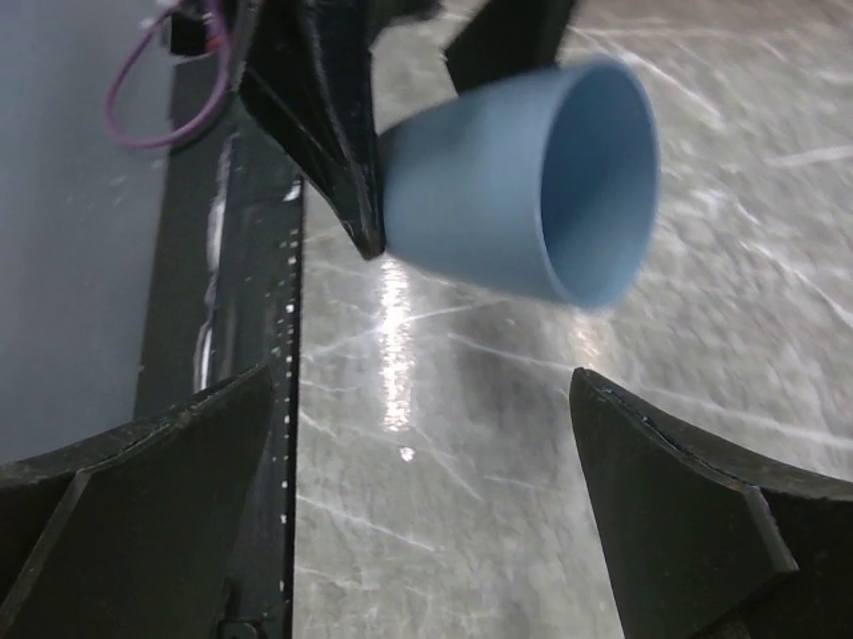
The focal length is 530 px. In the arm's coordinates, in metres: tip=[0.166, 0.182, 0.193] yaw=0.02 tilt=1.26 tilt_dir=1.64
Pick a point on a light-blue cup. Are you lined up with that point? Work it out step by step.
Light-blue cup: pixel (523, 183)
Going straight down, the gripper lands at: (477, 459)
Error right in the picture ≈ 0.032 m
Error up in the picture ≈ 0.045 m
Picture right, in the arm's axes = (cos(yaw), sin(yaw)) = (cos(0.02), sin(0.02)) = (1.000, 0.020)
Picture up, in the arm's axes = (-sin(yaw), cos(yaw)) = (-0.020, 1.000)
Move = error right × picture right + error up × picture up = 0.032 × (1.000, 0.020) + 0.045 × (-0.020, 1.000) = (0.031, 0.046) m
Target = tip + move = (0.166, 0.182) + (0.031, 0.046) = (0.197, 0.228) m
Distance to move = √(0.031² + 0.046²) = 0.055 m
Lined up (within 0.02 m)? 0.055 ≥ 0.02, so no
